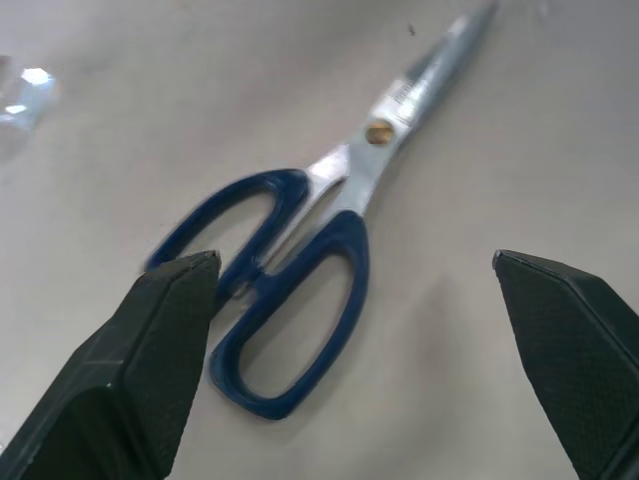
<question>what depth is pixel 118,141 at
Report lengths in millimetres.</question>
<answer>174 millimetres</answer>
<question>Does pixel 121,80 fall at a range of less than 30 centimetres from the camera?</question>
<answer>Yes</answer>
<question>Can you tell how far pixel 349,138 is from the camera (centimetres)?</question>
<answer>14.7 centimetres</answer>
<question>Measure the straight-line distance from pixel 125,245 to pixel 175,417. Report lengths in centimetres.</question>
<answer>10.6 centimetres</answer>
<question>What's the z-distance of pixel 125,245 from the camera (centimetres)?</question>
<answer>15.8 centimetres</answer>
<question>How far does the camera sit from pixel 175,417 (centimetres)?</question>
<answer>7.1 centimetres</answer>
